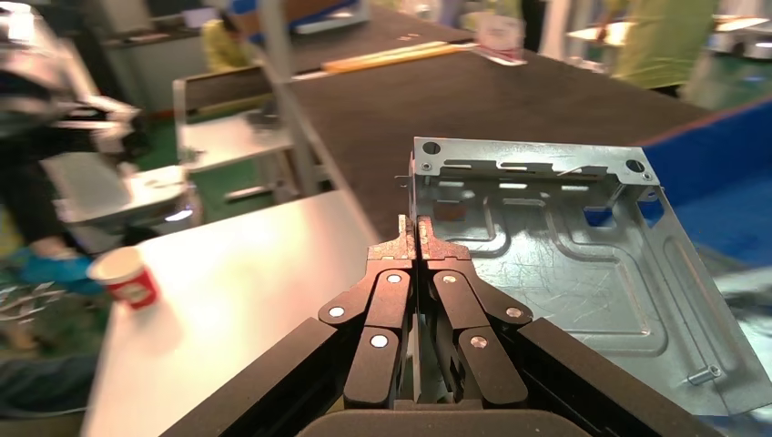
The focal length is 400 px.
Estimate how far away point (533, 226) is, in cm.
18.4
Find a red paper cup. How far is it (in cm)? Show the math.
Location: (119, 270)
Edge pixels: (108, 253), (137, 309)
Span in the image = √((137 − 108)² + (309 − 253)²) = 63 px
Real span ≈ 12.0 cm
Depth = focal length × real span ÷ span in the image = 400 × 12.0 ÷ 63 = 76.2 cm
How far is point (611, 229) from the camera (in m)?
0.182
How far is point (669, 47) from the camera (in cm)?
158.6
